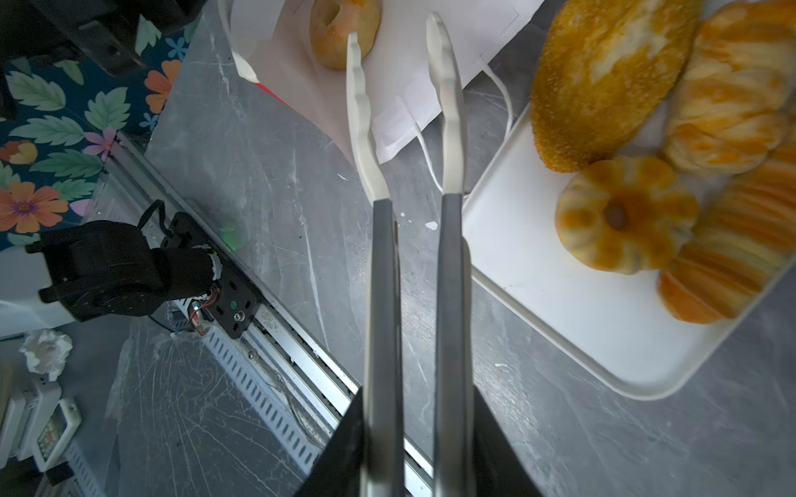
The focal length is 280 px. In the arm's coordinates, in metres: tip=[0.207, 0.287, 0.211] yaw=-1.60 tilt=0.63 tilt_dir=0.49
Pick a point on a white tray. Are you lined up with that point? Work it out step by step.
White tray: at (598, 313)
Spot straight below the gripper: (413, 398)
Gap right in the image ≈ 0.101 m
Gap up in the image ≈ 0.000 m
Image right, in the arm's axes = (cos(yaw), sin(yaw)) = (cos(-1.60), sin(-1.60)) = (-0.029, -1.000)
Image up, in the arm's axes = (-sin(yaw), cos(yaw)) = (1.000, -0.029)
Move = gap right × image right + gap up × image up = 0.101 × (-0.029, -1.000) + 0.000 × (1.000, -0.029) = (-0.003, -0.101) m
New position = tip + move = (0.207, 0.287) + (-0.003, -0.101) = (0.204, 0.186) m
Length of the move = √((-0.003)² + (-0.101)²) = 0.101 m
Lined up (within 0.02 m)? 0.101 ≥ 0.02, so no
